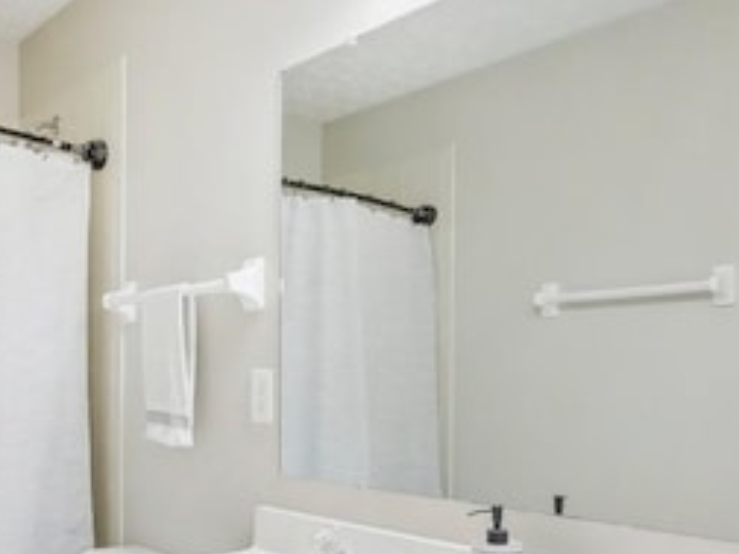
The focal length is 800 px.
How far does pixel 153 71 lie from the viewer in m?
2.13

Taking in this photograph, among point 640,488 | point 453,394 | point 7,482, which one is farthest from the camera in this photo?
point 7,482

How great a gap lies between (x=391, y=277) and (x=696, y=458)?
0.64m

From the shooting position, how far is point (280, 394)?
1694mm

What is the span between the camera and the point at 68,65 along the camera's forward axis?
8.18 feet

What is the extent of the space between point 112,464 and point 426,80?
1.35 m

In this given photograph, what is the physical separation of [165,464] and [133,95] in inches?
39.3

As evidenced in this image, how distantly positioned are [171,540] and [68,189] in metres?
1.01

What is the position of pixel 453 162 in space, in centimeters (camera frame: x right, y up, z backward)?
(14, 19, -148)

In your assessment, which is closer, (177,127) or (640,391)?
(640,391)

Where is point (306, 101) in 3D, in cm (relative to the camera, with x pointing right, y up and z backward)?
(-14, 35, -172)

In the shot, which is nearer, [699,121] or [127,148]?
[699,121]

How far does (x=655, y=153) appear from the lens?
1224mm

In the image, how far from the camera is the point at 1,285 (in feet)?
6.68

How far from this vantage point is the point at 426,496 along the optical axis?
1411 mm

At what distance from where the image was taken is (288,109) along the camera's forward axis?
1.75m

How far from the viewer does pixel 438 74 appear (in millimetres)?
1511

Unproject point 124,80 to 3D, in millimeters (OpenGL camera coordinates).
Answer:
(-680, 527, -2224)

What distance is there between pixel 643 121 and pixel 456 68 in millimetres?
370

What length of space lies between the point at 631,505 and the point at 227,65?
131 cm

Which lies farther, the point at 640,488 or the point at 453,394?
the point at 453,394

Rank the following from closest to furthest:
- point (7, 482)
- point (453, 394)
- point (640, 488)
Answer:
1. point (640, 488)
2. point (453, 394)
3. point (7, 482)

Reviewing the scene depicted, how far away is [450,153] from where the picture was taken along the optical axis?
4.89 feet
